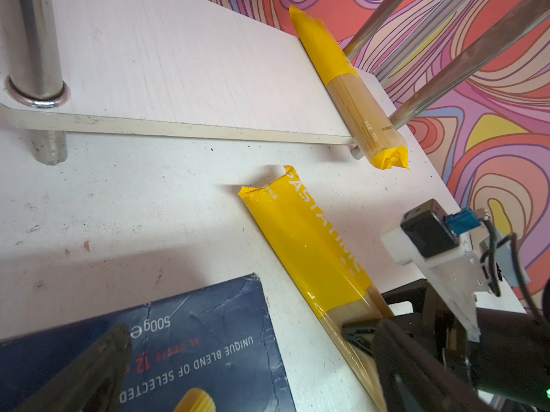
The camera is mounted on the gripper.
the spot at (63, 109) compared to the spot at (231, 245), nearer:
spot at (63, 109)
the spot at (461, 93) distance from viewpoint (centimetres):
72
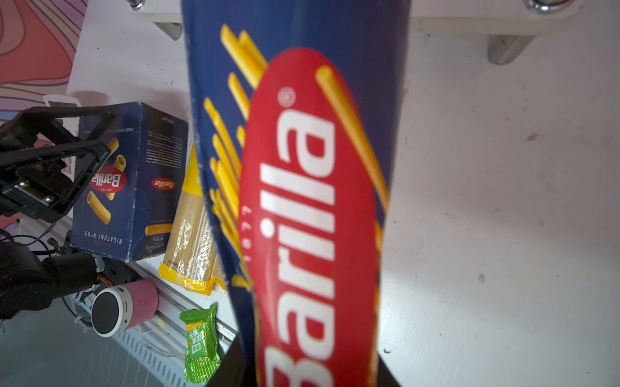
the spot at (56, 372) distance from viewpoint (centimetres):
42
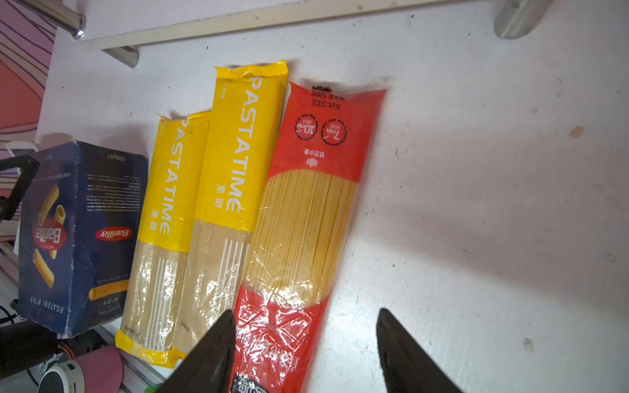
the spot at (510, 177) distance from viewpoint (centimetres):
16
